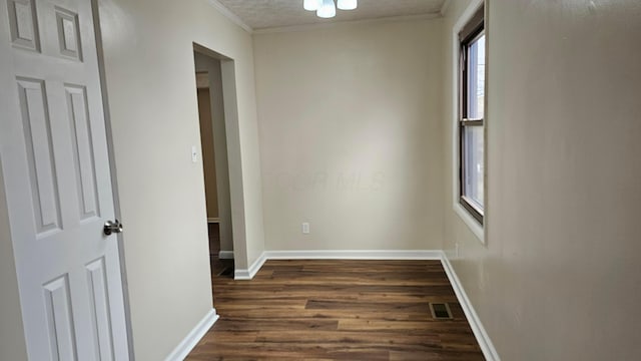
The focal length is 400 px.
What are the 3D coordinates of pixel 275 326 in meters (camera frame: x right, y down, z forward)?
(-0.33, 1.07, 2.96)

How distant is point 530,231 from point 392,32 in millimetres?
2921

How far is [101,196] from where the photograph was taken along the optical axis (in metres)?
1.90

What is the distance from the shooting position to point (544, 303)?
1561 mm

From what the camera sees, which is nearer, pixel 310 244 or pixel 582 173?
pixel 582 173

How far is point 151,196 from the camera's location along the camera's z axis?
7.50 feet

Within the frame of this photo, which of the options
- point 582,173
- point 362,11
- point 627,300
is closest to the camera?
point 627,300

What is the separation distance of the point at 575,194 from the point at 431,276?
268 centimetres

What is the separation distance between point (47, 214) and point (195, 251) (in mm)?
1314

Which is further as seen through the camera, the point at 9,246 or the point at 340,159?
the point at 340,159

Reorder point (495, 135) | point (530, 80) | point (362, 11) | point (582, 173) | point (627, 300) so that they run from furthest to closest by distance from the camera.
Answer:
point (362, 11) > point (495, 135) > point (530, 80) > point (582, 173) > point (627, 300)

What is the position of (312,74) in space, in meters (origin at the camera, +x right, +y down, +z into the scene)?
(-0.08, -1.11, 4.21)

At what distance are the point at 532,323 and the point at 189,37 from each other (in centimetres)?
262

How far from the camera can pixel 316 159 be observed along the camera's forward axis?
14.2 ft

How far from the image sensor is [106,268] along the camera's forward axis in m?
1.92

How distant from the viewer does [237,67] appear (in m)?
3.74

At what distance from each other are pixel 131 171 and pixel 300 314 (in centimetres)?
171

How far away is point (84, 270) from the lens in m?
1.79

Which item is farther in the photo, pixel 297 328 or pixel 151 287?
pixel 297 328

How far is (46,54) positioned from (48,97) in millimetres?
172

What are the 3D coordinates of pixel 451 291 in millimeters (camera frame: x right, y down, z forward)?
(1120, 948, 3441)

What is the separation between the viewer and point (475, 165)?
3.19 m

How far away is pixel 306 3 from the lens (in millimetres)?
2678
